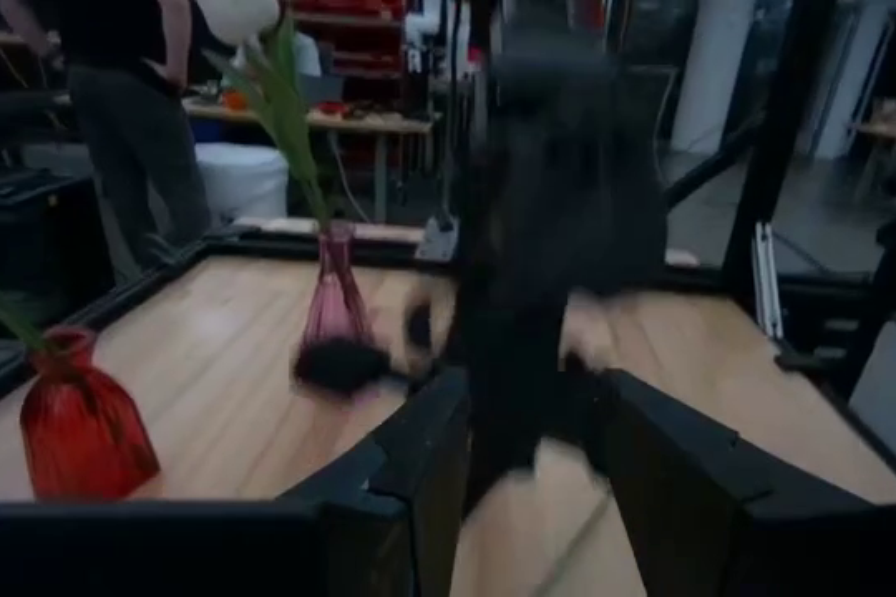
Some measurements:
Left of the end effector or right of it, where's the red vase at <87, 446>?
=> left
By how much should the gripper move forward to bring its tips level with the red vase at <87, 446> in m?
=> 0.180
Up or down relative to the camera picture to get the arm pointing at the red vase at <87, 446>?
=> down
